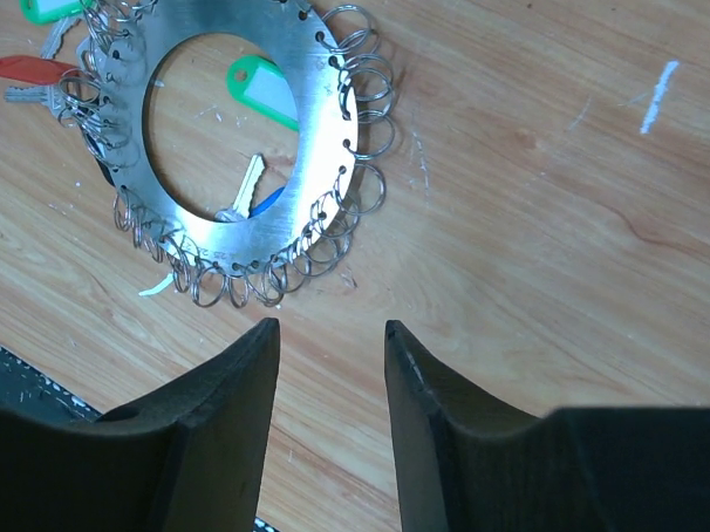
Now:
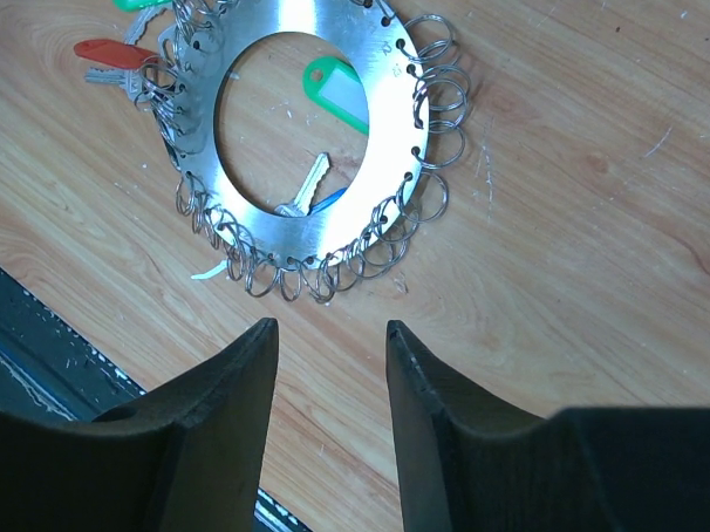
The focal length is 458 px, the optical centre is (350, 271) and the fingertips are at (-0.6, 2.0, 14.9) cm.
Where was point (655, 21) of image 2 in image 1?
out of view
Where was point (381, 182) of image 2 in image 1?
[317, 177]
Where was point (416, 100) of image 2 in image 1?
[341, 91]
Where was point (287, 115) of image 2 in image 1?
[217, 118]
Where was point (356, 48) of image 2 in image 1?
[277, 44]
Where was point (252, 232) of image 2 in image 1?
[194, 241]
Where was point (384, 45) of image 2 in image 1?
[304, 39]
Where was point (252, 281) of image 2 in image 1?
[199, 291]
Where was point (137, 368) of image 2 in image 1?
[95, 394]
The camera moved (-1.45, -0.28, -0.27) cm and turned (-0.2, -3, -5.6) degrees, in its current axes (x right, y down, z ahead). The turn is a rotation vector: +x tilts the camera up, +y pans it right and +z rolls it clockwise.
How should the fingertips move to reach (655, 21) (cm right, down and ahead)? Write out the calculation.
Match in image 1: out of view, so can't triangulate
Estimated depth ≈ 16.6 cm
Right of the camera ≈ 11.2 cm
Down from the camera ≈ -9.2 cm
From the fingertips = (right, down, depth) - fingertips = (11.2, -9.2, 16.6) - (-0.6, 2.0, 14.9) = (11.8, -11.2, 1.7) cm
If I closed now, would that point be between the fingertips? no
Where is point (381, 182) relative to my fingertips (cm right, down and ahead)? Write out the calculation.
Match in image 1: (317, 177)
Lens distortion: small
Corrected for the turn = (317, 177) rotated by (0.2, 3, 5.6) degrees = (350, 174)
Parallax in x = 350 - 381 = -31 px
Pixels from centre = 350 - 350 = 0 px
Depth = (focal length * move right - pixels from centre * move ahead) / parallax = (458 * (-1.45) - 0 * (-0.27)) / (-31) = (-664.1 - 0) / (-31) = -664.1 / (-31) = 21.4 cm
Right of the camera = (x - centre x) * depth / focal length = (381 - 350) * 21.4 / 458 = 1.4 cm
Down from the camera = (y - centre y) * depth / focal length = (182 - 271) * 21.4 / 458 = -4.2 cm
From the fingertips = (right, down, depth) - fingertips = (1.4, -4.2, 21.4) - (-0.6, 2.0, 14.9) = (2.0, -6.2, 6.5) cm
If I closed now, would that point be between the fingertips? no
